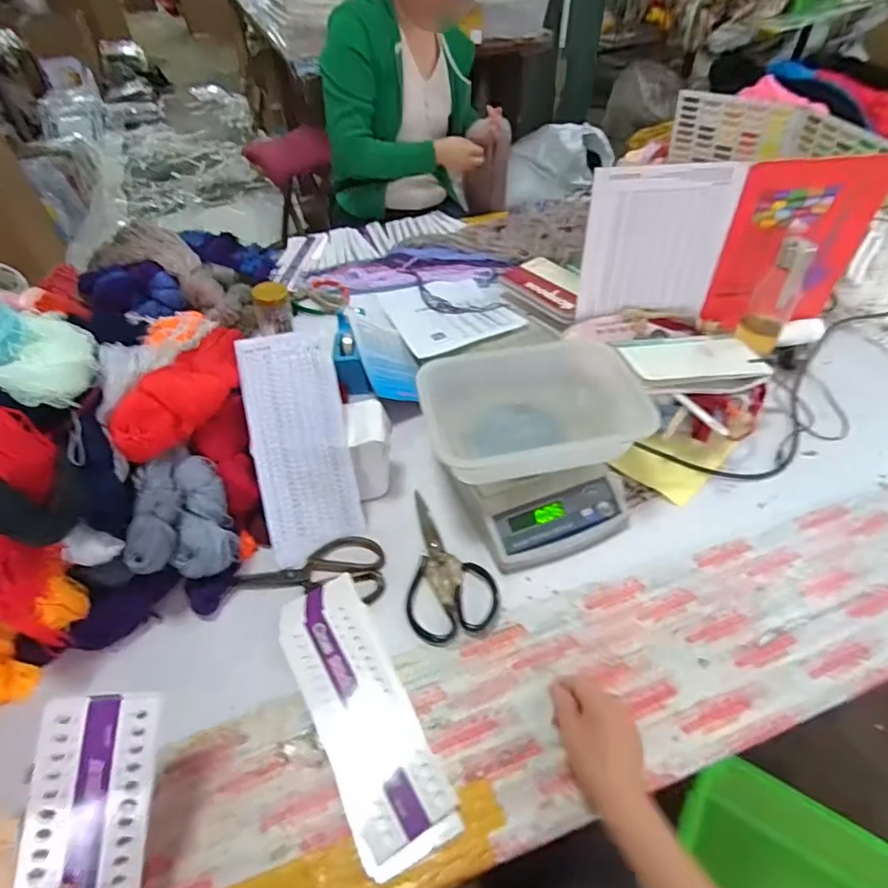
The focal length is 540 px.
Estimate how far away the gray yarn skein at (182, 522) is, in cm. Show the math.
Endpoints: (184, 449), (185, 579)
True span ≈ 15.3 cm
Apparent span = √((185 − 184)² + (579 − 449)²) = 130 px
Distance = focal length × true span / apparent span = 540 × 15.3 / 130 = 63.6 cm
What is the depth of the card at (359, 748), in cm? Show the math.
Endpoints: (320, 585), (421, 861)
True span ≈ 30.5 cm
Apparent span = √((421 − 320)² + (861 − 585)²) = 294 px
Distance = focal length × true span / apparent span = 540 × 30.5 / 294 = 56.0 cm
